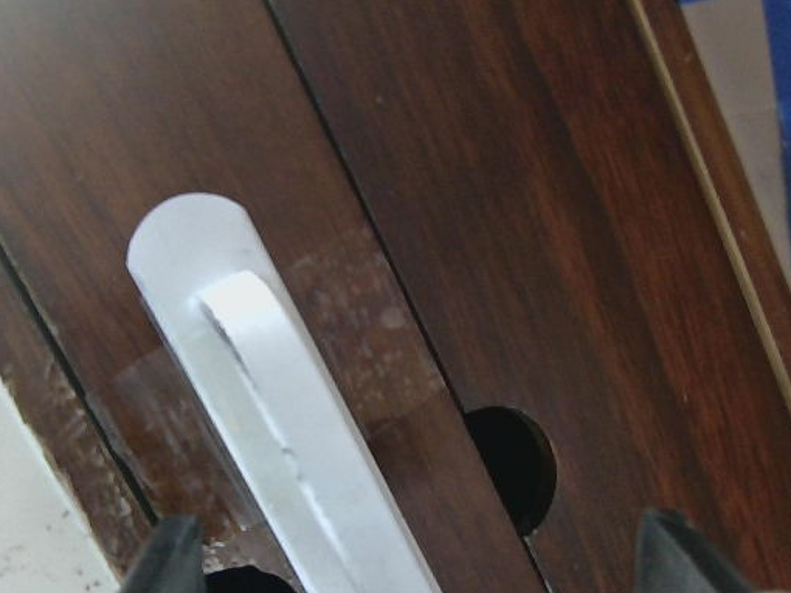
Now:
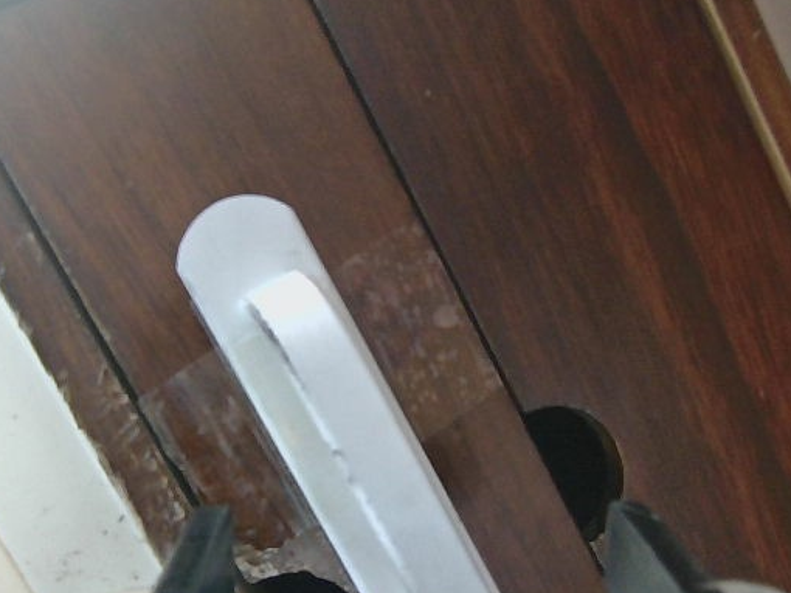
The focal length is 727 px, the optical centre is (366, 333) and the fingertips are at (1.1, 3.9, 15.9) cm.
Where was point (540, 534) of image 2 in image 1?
[477, 529]
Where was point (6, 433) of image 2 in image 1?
out of view
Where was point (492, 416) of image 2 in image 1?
[434, 415]
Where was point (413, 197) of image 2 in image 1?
[363, 201]
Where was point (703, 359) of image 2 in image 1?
[632, 364]
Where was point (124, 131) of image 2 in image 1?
[75, 123]
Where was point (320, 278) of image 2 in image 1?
[271, 278]
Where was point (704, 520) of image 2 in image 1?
[629, 516]
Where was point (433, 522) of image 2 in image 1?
[379, 518]
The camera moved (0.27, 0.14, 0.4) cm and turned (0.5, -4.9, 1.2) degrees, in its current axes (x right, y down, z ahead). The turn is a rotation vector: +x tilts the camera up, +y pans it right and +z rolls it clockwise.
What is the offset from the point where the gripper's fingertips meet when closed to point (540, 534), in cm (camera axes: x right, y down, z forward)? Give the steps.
In image 1: (477, 529)
Lens distortion: small
Without the rotation = (477, 529) rotated by (-0.5, 4.9, -1.2) degrees = (546, 536)
Parallax in x = 546 - 540 = 6 px, too small to triangulate
Depth ≈ 18.6 cm
Right of the camera = (x - centre x) · depth / focal length = (540 - 366) · 18.6 / 727 = 4.5 cm
Down from the camera = (y - centre y) · depth / focal length = (534 - 333) · 18.6 / 727 = 5.1 cm
Offset = (right, down, depth) - fingertips = (4.5, 5.1, 18.6) - (1.1, 3.9, 15.9) = (3.4, 1.2, 2.7) cm
Would closing now pinch that exact spot? no
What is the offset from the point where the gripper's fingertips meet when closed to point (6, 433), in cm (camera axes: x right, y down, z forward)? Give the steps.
In image 1: out of view, so can't triangulate
Depth ≈ 16.4 cm
Right of the camera = (x - centre x) · depth / focal length = (6 - 366) · 16.4 / 727 = -8.1 cm
Down from the camera = (y - centre y) · depth / focal length = (433 - 333) · 16.4 / 727 = 2.3 cm
Offset = (right, down, depth) - fingertips = (-8.1, 2.3, 16.4) - (1.1, 3.9, 15.9) = (-9.2, -1.6, 0.5) cm
Would closing now pinch that exact spot? no
